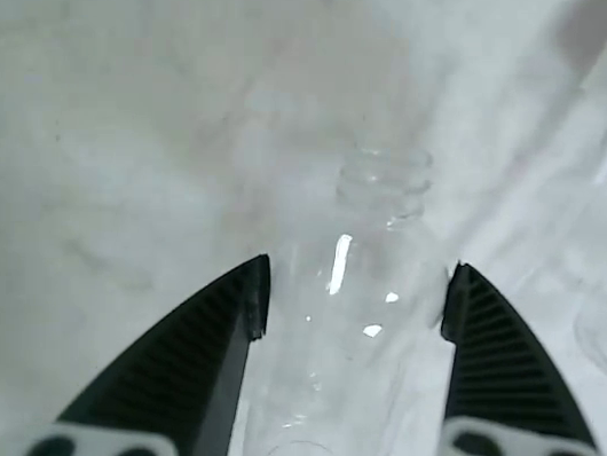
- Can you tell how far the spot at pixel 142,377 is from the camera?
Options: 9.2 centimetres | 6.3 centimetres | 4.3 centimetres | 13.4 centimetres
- 9.2 centimetres
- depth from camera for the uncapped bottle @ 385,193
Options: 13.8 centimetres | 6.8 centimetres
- 13.8 centimetres
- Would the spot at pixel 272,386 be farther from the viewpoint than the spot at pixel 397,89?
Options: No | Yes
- Yes
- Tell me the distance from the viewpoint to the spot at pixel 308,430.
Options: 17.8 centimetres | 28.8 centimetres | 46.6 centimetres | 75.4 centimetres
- 17.8 centimetres
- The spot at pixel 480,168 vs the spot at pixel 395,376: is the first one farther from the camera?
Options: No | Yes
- No
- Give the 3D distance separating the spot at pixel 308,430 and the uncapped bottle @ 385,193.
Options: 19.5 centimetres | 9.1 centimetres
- 9.1 centimetres
